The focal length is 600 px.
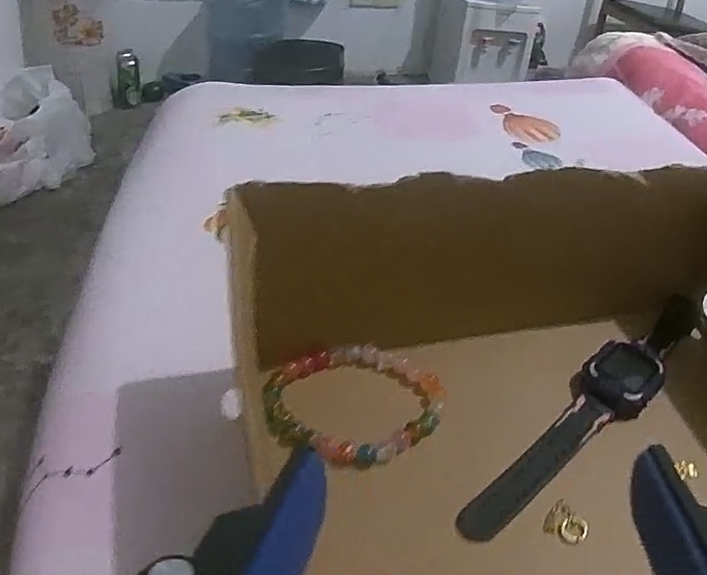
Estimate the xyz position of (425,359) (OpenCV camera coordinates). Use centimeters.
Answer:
(4.1, 4.1, 33.2)

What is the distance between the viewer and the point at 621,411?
0.957ft

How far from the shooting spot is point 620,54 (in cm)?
74.9

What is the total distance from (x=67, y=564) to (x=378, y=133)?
464 millimetres

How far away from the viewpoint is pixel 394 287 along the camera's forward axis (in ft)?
1.013

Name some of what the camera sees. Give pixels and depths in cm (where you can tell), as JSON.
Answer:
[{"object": "dark wristwatch", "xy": [592, 404], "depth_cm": 29.6}, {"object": "multicoloured bead bracelet", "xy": [356, 409]}]

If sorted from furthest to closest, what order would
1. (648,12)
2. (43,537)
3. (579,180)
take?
1. (648,12)
2. (579,180)
3. (43,537)

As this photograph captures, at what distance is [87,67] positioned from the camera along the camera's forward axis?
1629mm

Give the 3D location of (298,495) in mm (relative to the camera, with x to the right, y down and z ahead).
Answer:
(-11, 36, 100)

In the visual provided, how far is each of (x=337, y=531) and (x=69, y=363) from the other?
7.55 inches

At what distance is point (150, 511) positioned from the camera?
0.254m

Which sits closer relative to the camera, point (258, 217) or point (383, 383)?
point (258, 217)

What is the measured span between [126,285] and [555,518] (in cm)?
29.7

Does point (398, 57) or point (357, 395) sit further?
point (398, 57)

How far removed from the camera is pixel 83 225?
1.277 m

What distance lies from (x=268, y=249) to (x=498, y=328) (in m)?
0.149

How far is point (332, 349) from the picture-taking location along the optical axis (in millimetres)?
326

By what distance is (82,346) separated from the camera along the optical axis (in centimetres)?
33.6
